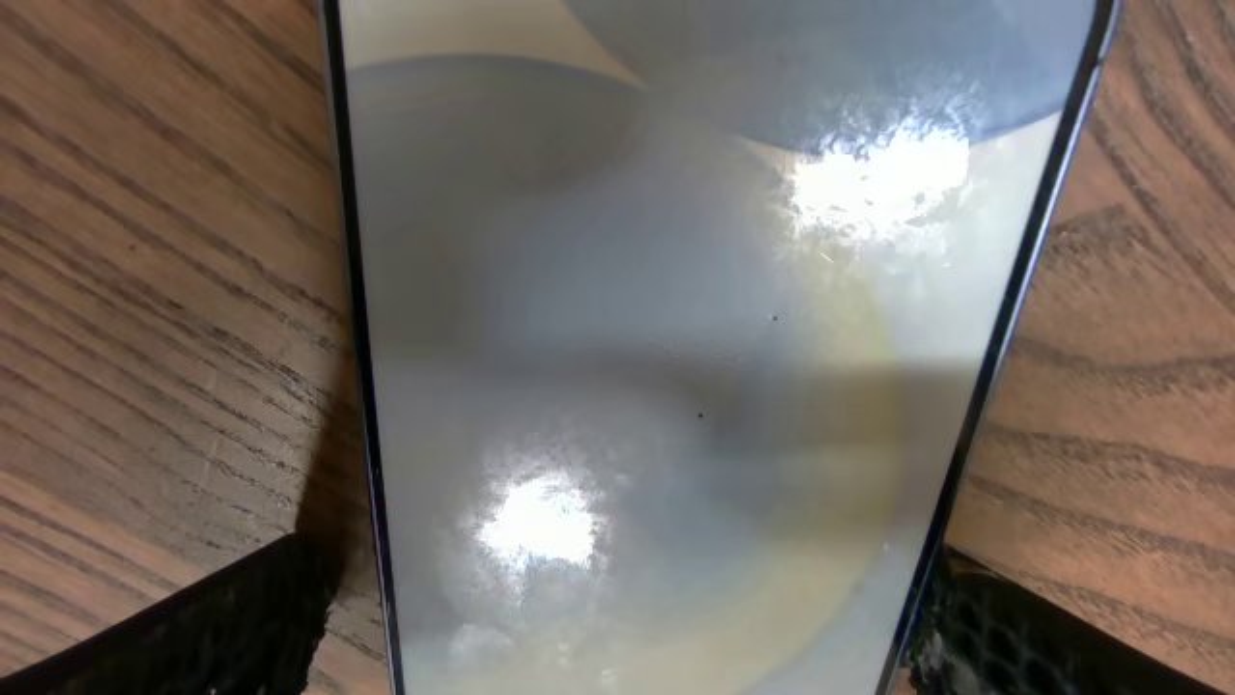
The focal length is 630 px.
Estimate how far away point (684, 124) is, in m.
0.071
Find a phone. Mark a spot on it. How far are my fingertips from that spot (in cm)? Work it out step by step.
Where the fingertips would meet: pixel (613, 570), depth ≈ 9.5 cm
Phone: pixel (697, 201), depth ≈ 7.4 cm
Forward = object depth - fingertip depth = 7.4 - 9.5 = -2.1 cm
Right of the fingertips ≈ 1.0 cm
Down from the fingertips ≈ -5.1 cm
Distance = sqrt(forward^2 + right^2 + down^2) = sqrt((-2.1)^2 + 1.0^2 + (-5.1)^2) = 5.6 cm
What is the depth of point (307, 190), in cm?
7.5
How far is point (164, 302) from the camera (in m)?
0.081
